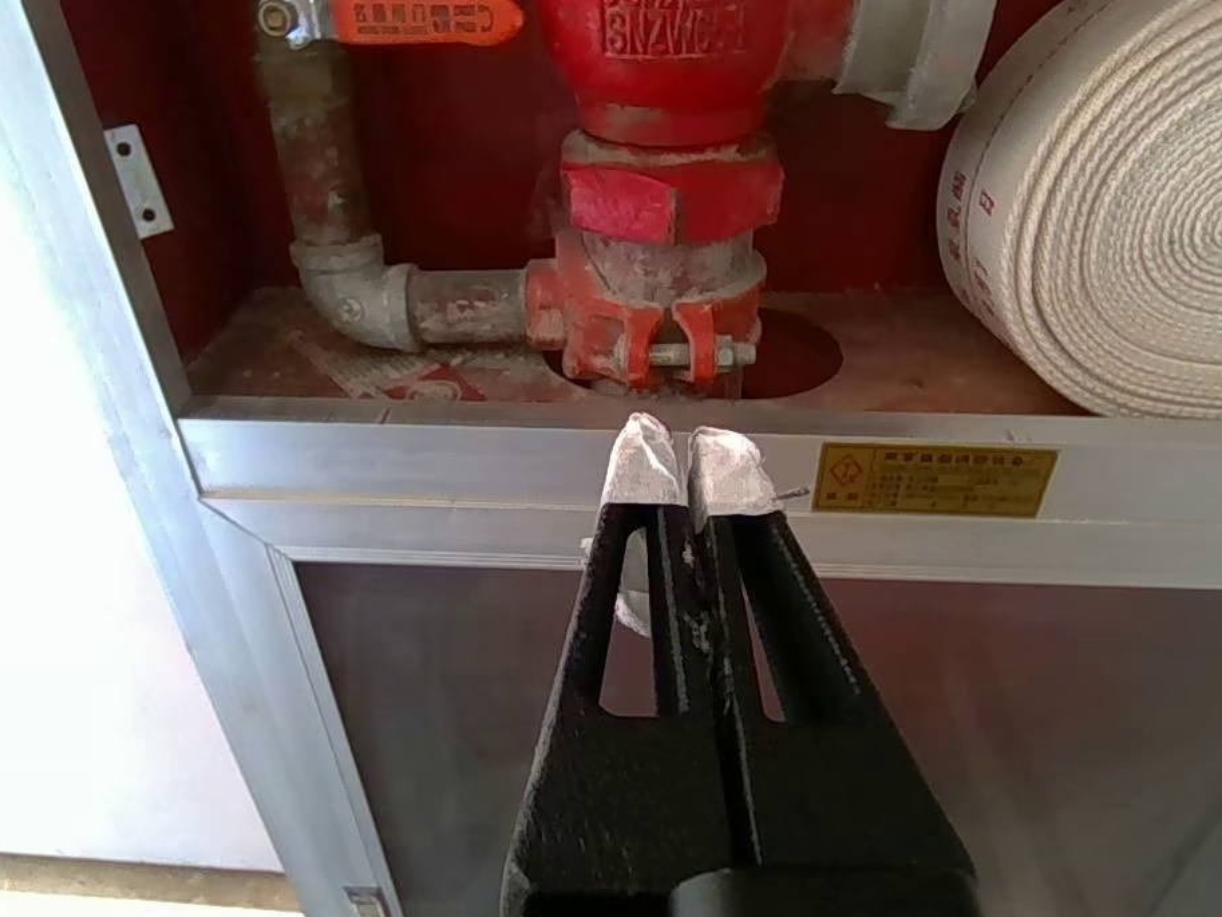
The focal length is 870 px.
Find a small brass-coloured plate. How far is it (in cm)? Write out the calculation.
Pixel: (882, 479)
Edge pixels: (817, 477), (1049, 484)
Span in pixels = √((1049 - 817)² + (484 - 477)²) = 232 px
True span ≈ 9.3 cm
Depth = focal length · true span / span in pixels = 870 · 9.3 / 232 = 34.9 cm
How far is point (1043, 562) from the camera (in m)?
0.37
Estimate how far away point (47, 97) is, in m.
0.29
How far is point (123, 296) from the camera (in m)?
0.33
